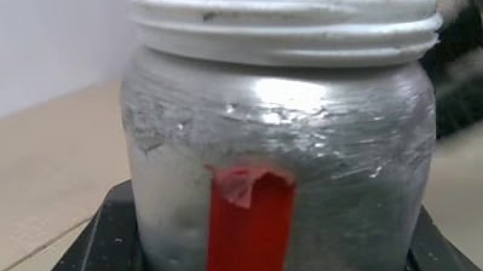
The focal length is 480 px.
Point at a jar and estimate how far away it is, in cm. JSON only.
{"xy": [276, 220], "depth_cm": 5.7}
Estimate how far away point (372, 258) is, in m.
0.061
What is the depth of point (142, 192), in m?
0.065
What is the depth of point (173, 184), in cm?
6.0
